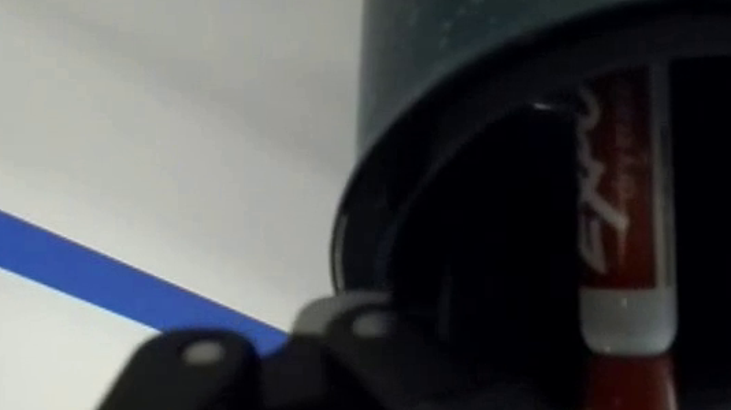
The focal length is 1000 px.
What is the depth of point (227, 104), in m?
0.247
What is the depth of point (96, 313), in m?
0.306
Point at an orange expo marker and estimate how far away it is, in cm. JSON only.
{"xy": [629, 264], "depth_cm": 15.3}
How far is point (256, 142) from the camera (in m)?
0.257
